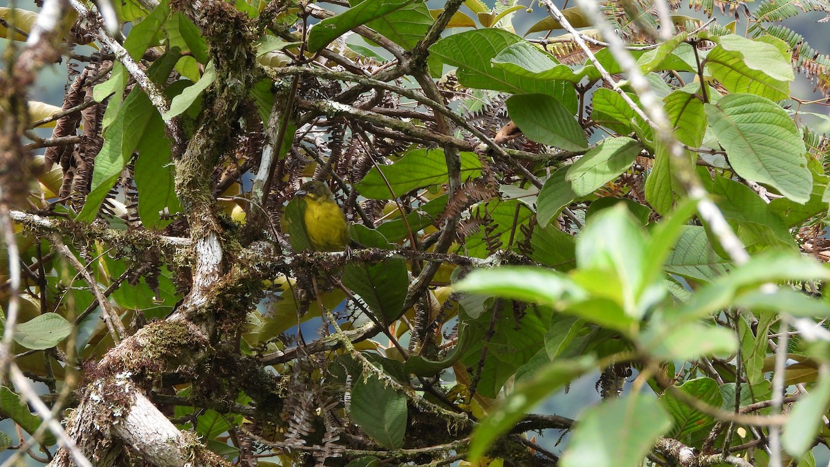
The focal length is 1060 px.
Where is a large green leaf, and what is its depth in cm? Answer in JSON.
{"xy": [124, 137], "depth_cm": 97.1}
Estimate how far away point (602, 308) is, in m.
0.57
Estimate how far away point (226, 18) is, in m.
0.93
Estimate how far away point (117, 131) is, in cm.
98.2
